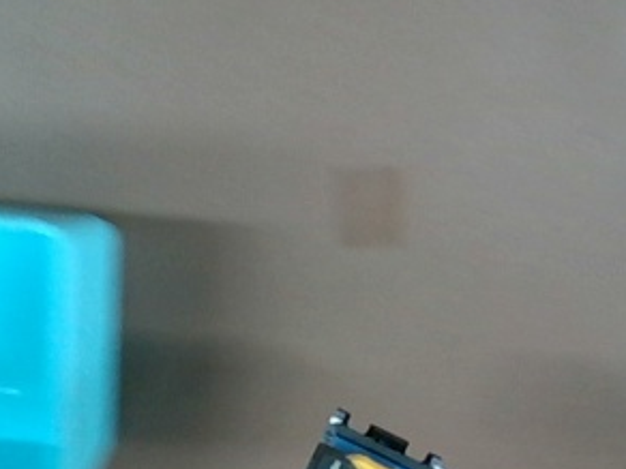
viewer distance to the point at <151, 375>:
32.5 cm.
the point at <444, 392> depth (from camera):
31.9 cm.
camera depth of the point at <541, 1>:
29.7 cm.
